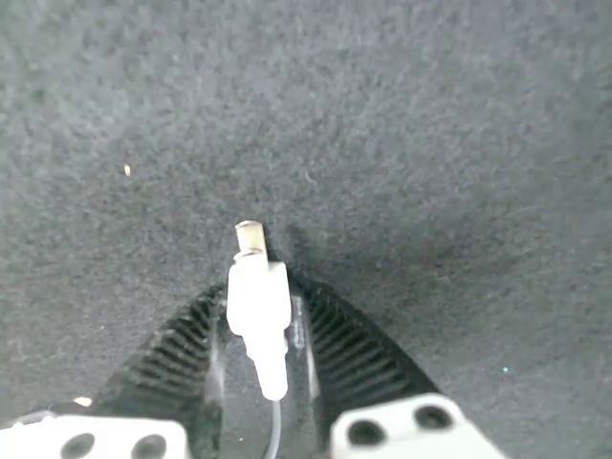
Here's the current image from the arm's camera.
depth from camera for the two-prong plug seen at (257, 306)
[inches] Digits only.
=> 4.5
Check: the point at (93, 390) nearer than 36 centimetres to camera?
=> yes
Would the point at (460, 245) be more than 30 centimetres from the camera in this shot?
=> no
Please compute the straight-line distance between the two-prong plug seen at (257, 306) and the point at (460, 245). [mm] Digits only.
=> 65
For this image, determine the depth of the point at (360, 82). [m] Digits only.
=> 0.109
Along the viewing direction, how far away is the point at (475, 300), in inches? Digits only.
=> 5.7
